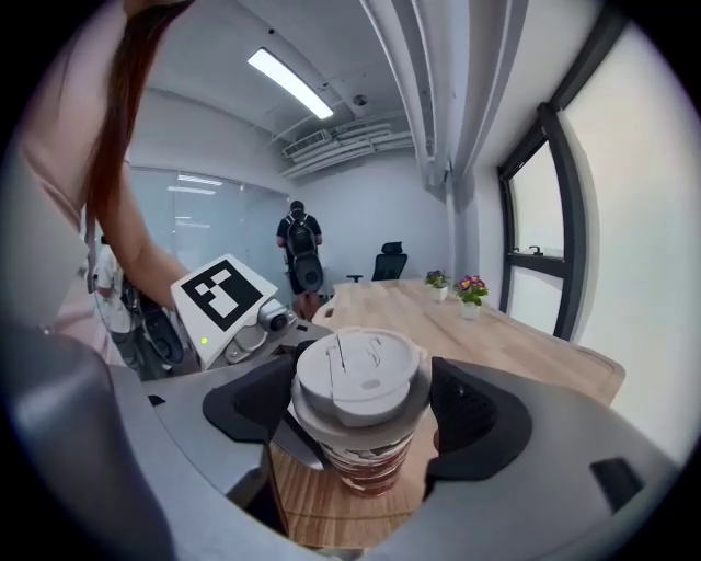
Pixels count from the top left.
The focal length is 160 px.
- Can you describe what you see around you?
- I see a room with pale walls, a glass partition, exposed pipes overhead and a light wooden table with two small potted flowers. A lidded cup is between my gripper's jaws, and another device with a black-and-white marker is beside it. A few people are in the room, including one at the back wearing a backpack.
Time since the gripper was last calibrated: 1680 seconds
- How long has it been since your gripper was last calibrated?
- 1680 seconds
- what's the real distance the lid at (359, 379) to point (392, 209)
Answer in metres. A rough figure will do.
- I get 3.1 m.
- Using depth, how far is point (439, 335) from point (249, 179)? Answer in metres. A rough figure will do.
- I get 3.7 m.
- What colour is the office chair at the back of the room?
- The office chair is black.
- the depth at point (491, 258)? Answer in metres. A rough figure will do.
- Point (491, 258) sits about 1.4 m away.
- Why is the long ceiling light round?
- The ceiling light isn't round; it is a long, straight rectangular strip.
